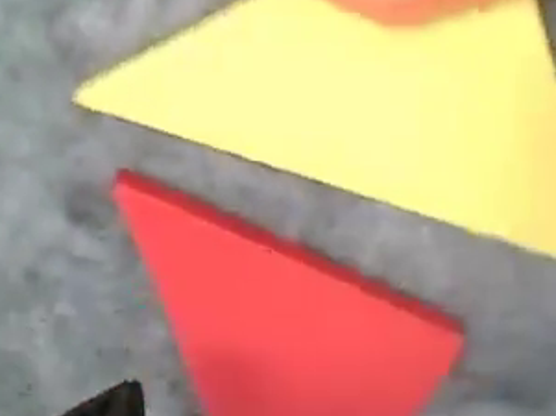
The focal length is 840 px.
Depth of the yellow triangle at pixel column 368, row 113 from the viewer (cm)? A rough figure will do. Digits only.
14
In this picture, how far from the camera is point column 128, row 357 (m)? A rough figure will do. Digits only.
0.16
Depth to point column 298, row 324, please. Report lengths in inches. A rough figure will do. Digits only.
6
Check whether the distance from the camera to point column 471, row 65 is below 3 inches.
no
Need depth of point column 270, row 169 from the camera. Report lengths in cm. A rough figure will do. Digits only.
15
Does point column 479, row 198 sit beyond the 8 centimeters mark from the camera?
yes
